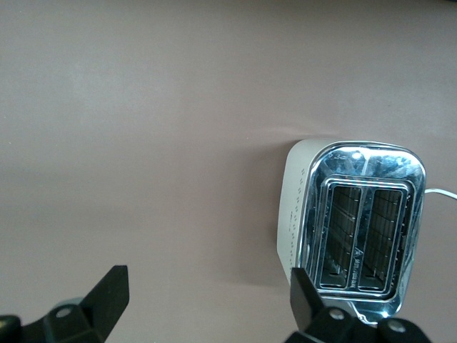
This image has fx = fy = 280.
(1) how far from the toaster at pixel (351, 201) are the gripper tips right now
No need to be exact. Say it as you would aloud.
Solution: twenty-six centimetres
